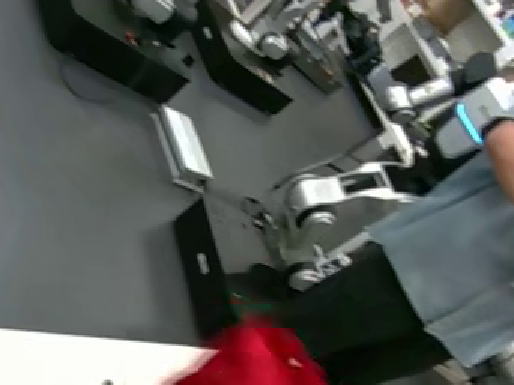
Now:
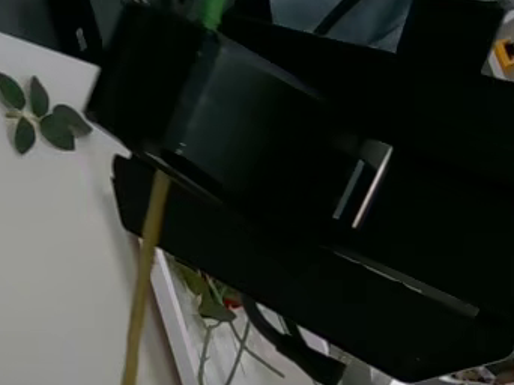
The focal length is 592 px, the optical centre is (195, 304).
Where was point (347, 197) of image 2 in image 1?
out of view
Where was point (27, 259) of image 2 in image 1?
out of view
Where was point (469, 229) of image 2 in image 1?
out of view
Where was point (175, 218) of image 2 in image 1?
out of view
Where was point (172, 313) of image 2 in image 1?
out of view
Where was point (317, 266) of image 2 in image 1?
out of view
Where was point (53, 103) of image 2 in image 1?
out of view
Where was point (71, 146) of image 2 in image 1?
out of view
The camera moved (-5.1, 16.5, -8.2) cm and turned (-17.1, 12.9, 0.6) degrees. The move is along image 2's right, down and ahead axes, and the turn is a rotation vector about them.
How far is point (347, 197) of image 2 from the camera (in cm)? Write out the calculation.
In image 1: out of view, so can't triangulate
Estimated depth ≈ 14.2 cm
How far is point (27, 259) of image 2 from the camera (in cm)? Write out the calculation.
In image 1: out of view, so can't triangulate
Estimated depth ≈ 59.0 cm
